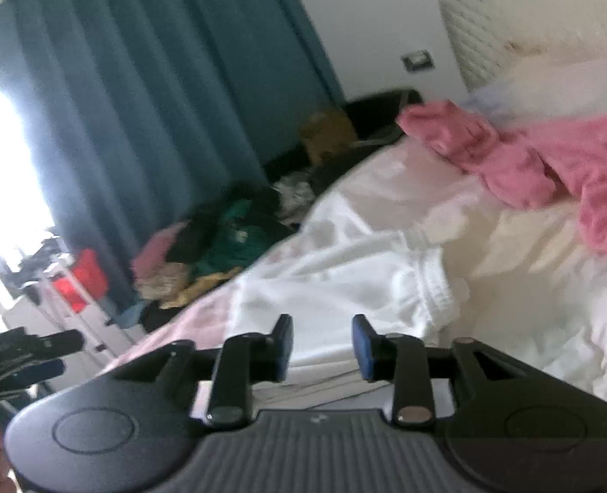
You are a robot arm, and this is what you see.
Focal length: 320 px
[request] Which one is closer to the lens, pixel x=483, y=304 or pixel x=265, y=122, in this image? Answer in JSON.
[reply] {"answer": "pixel x=483, y=304"}
[request] Let me know the depth of pixel x=65, y=178. Use meters. Answer in JSON.
[reply] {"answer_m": 1.33}
[request] Verify: pixel x=311, y=152 has smaller depth from the camera than pixel x=526, y=105. Answer in JSON.
[reply] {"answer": false}
[request] What's the camera depth reading for pixel x=192, y=255? Use meters. Answer in JSON.
[reply] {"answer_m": 1.30}
